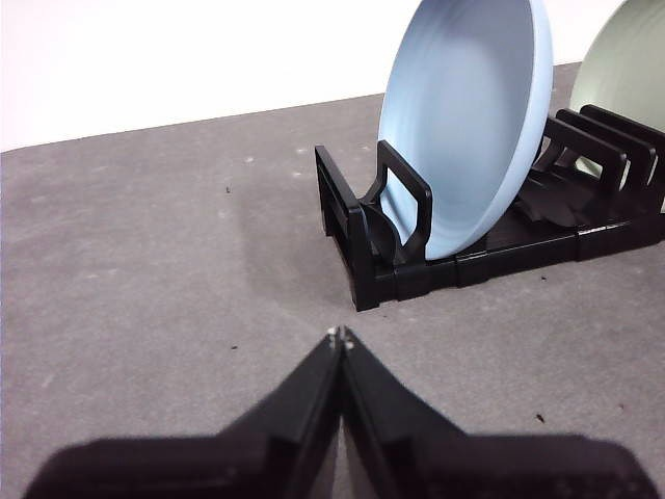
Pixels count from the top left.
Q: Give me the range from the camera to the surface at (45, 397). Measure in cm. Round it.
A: Maybe 28 cm.
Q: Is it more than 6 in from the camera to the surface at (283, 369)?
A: yes
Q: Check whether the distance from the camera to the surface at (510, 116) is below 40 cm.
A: yes
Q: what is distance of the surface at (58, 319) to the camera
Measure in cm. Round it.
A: Estimated at 34 cm.
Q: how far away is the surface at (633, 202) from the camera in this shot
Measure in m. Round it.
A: Somewhere near 0.34 m.
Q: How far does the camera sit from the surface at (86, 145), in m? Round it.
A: Its depth is about 0.67 m.
